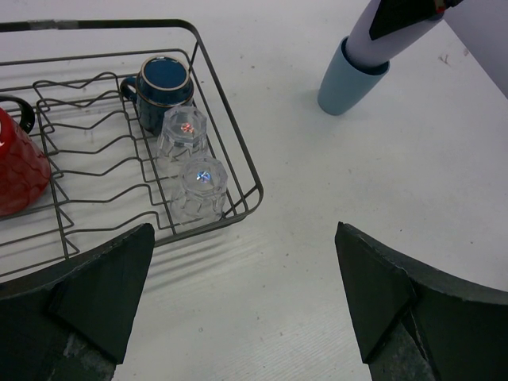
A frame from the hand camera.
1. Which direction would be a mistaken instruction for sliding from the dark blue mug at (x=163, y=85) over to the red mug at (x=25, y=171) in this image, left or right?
Right.
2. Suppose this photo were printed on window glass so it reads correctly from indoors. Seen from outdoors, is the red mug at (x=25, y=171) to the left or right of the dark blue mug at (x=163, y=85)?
Right.
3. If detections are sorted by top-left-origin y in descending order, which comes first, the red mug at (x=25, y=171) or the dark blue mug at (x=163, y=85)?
The red mug.
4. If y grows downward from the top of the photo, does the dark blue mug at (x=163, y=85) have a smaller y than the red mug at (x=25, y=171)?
Yes.
